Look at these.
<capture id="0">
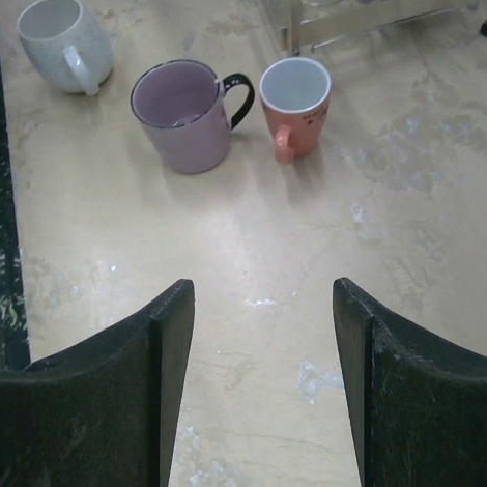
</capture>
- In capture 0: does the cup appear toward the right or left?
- left
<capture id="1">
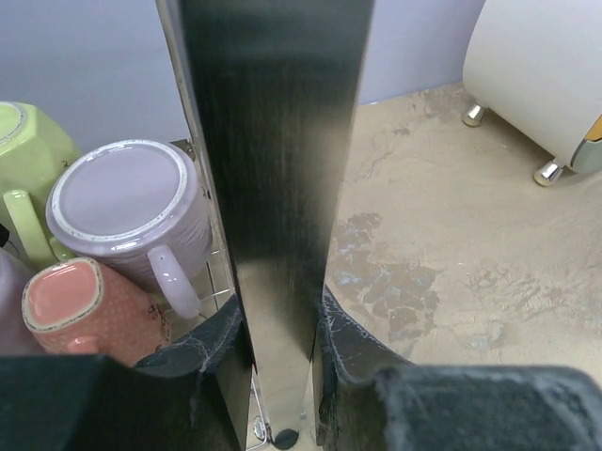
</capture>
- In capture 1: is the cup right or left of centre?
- left
